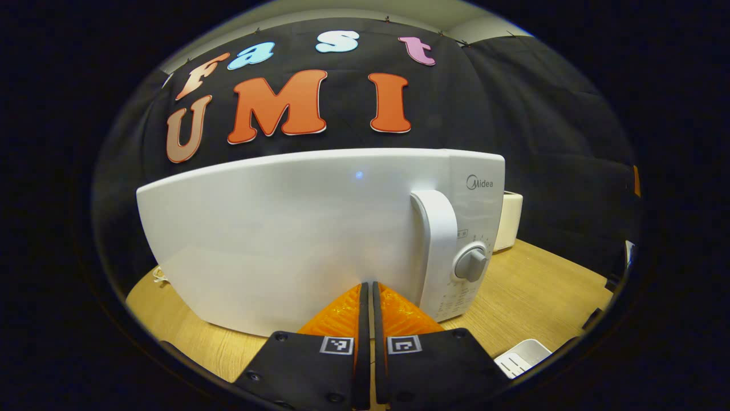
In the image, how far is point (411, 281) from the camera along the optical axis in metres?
0.147

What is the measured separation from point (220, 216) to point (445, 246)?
0.184 m

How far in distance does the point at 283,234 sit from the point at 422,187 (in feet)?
0.375

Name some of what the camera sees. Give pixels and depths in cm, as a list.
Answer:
- handle (436,245): 11.5 cm
- microwave oven (319,228): 13.3 cm

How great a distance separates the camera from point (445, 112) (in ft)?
1.839

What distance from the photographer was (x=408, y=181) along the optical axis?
129 mm

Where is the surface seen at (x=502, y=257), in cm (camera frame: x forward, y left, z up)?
(34.3, -34.7, -14.0)

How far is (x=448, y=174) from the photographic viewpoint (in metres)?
0.132

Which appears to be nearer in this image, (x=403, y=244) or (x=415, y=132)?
(x=403, y=244)

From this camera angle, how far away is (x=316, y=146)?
0.589 metres

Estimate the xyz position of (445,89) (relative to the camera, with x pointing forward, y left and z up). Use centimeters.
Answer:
(53.8, -33.2, 55.1)

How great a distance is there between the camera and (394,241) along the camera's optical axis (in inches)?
5.51

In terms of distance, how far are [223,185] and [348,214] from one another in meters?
0.109

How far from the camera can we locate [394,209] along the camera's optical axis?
134 mm

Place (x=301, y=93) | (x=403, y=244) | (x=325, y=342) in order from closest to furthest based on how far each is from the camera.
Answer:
(x=325, y=342), (x=403, y=244), (x=301, y=93)

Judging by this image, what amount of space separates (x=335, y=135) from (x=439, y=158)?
54.8 centimetres

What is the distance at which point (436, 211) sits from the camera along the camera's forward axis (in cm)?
12.0

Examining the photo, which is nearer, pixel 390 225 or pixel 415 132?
pixel 390 225
